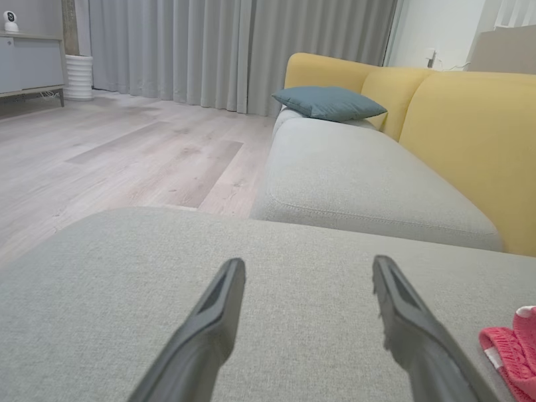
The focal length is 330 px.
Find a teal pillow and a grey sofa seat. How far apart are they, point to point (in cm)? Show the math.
Teal pillow: pixel (331, 103), depth: about 165.3 cm
Grey sofa seat: pixel (10, 381), depth: about 21.3 cm
Gap across the image: about 85.3 cm
Depth gap = 165.3 - 21.3 = 144.0 cm
Total distance = sqrt(gap across the image^2 + depth gap^2) = sqrt(85.3^2 + 144.0^2) = 167.4 cm
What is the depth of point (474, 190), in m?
0.913
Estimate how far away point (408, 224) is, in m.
0.675
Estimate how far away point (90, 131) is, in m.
2.039
